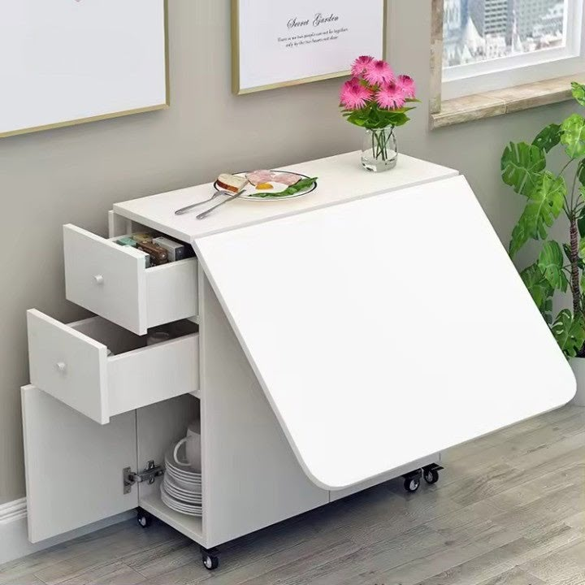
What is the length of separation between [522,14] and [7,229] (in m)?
1.90

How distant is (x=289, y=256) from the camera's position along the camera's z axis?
2709mm

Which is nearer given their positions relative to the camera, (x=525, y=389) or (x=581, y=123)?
(x=525, y=389)

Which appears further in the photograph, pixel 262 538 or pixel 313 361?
pixel 262 538

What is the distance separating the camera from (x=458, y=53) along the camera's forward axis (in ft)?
12.4

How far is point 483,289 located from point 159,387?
2.61ft

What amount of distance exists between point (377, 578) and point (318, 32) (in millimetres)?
1356

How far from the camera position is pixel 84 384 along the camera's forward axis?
2.67 meters

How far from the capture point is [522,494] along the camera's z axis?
3.29m

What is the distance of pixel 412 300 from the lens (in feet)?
9.20

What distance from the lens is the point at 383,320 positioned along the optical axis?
2.74 metres

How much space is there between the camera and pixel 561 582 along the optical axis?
289cm

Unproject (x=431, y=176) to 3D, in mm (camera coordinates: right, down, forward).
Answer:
(341, -285, 3053)

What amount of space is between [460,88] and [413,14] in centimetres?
44

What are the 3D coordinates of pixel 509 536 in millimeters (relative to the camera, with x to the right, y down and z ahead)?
(540, 607, 3080)

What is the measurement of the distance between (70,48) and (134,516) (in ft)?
3.95

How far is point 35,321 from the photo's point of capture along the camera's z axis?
2.79m

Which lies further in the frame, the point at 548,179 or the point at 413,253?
the point at 548,179

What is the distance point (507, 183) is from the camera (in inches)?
142

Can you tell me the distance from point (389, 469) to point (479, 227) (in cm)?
73

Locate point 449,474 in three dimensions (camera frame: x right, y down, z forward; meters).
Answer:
(0.43, 0.50, 3.41)
